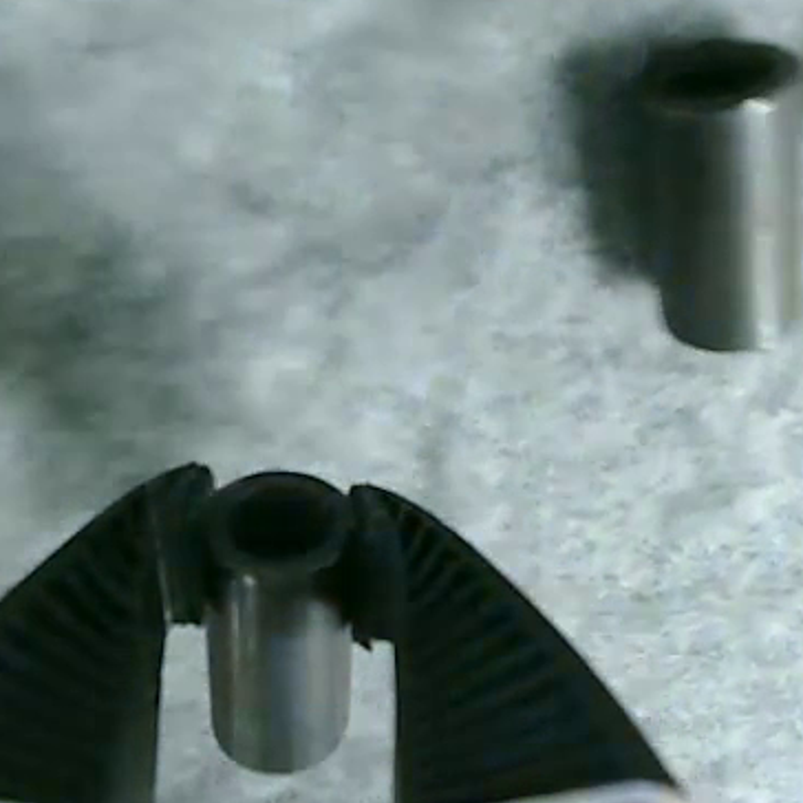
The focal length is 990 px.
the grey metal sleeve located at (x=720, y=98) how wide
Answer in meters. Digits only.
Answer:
0.016
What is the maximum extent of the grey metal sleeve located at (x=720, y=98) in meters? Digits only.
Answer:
0.038
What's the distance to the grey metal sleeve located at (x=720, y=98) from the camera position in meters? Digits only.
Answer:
0.110
